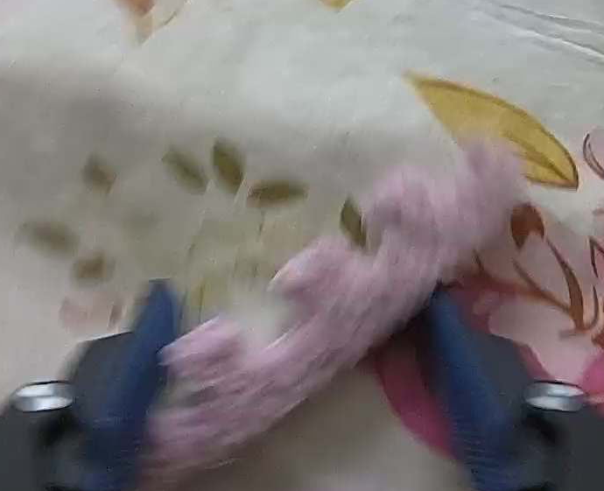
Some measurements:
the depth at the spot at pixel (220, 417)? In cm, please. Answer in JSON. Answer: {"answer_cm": 10.0}
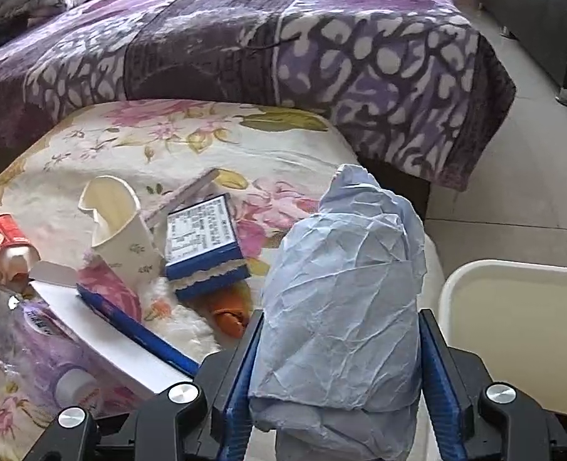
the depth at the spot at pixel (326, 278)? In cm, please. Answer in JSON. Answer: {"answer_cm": 9.7}
